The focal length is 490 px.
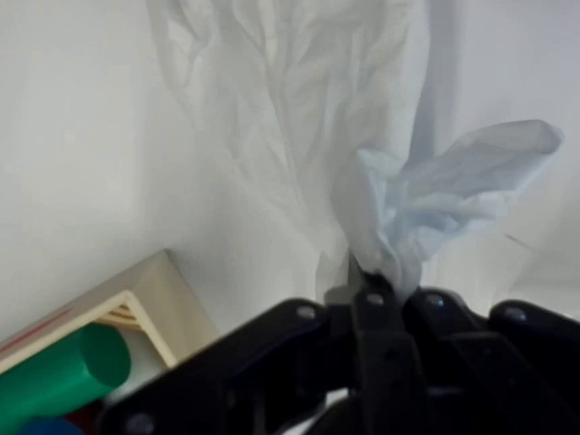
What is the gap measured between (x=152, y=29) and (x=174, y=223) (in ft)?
0.305

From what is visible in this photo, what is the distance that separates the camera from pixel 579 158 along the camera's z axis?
0.831ft

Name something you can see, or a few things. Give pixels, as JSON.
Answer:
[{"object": "crumpled white sheet", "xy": [307, 80]}]

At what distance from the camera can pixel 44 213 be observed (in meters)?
0.247

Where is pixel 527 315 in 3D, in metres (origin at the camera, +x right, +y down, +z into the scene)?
(0.057, 0.024, 0.118)

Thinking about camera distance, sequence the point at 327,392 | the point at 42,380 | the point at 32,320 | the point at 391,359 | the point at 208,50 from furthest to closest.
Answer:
the point at 32,320, the point at 208,50, the point at 42,380, the point at 327,392, the point at 391,359

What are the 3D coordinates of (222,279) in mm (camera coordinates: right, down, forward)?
(-35, 32, 257)

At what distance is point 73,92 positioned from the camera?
0.776ft

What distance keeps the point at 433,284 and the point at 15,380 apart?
199 mm

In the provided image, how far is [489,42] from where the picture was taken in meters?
0.241

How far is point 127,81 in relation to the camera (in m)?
0.236

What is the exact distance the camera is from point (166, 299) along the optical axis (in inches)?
8.59

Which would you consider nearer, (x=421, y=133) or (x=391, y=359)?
(x=391, y=359)

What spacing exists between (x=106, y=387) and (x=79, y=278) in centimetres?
8.0

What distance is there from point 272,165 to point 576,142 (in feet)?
0.504

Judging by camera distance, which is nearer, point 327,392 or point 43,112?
point 327,392

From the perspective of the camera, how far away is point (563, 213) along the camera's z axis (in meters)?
0.258

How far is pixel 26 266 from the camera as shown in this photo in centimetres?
25.1
